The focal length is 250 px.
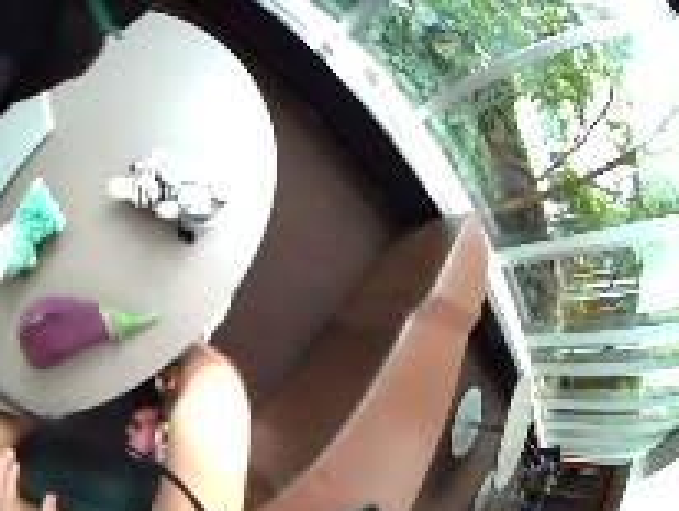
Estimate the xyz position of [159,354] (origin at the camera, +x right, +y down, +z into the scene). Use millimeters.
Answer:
(-281, 154, 312)

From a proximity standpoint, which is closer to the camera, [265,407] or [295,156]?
[265,407]

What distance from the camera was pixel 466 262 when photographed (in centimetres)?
94.3

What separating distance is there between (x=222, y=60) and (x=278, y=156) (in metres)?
0.593

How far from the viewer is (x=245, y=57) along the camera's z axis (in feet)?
3.546

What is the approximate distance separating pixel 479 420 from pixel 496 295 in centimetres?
116.7

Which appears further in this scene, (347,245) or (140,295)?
(347,245)

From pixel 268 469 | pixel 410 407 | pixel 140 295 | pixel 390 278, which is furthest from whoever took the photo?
pixel 390 278

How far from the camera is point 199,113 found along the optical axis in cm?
41.9

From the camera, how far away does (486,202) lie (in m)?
1.624

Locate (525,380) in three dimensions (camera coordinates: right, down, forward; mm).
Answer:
(1231, 783, 1267)

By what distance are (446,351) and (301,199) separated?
850mm

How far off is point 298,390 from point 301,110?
1.311 meters

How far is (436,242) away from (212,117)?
90.8cm

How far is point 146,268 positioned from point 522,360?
2.448 m

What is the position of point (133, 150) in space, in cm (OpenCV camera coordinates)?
(-35.9, -19.6, 33.3)

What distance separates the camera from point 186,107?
15.89 inches

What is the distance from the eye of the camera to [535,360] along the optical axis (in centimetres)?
201.6

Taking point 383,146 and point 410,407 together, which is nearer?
point 410,407

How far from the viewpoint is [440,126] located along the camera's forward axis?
1389 millimetres

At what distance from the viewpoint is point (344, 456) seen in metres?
0.511

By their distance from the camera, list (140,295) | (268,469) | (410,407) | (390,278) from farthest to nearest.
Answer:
(390,278) → (410,407) → (268,469) → (140,295)

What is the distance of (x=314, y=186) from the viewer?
1.137 meters
